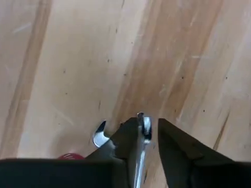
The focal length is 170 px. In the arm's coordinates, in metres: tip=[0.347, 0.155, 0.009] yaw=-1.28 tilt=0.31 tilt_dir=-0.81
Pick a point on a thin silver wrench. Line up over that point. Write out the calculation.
Thin silver wrench: at (142, 130)
Spot straight below the gripper: (146, 121)
Offset right in the picture ≈ -0.003 m
Offset up in the picture ≈ -0.006 m
Picture right, in the arm's axes = (cos(yaw), sin(yaw)) = (cos(-1.28), sin(-1.28)) = (0.287, -0.958)
Picture up, in the arm's axes = (-sin(yaw), cos(yaw)) = (0.958, 0.287)
Move = offset right × picture right + offset up × picture up = -0.003 × (0.287, -0.958) + (-0.006) × (0.958, 0.287) = (-0.007, 0.001) m
Target = tip + move = (0.347, 0.155) + (-0.007, 0.001) = (0.340, 0.156) m
Length of the move = √((-0.007)² + 0.001²) = 0.007 m
Already lined up (within 0.02 m)? 0.007 < 0.02, so yes
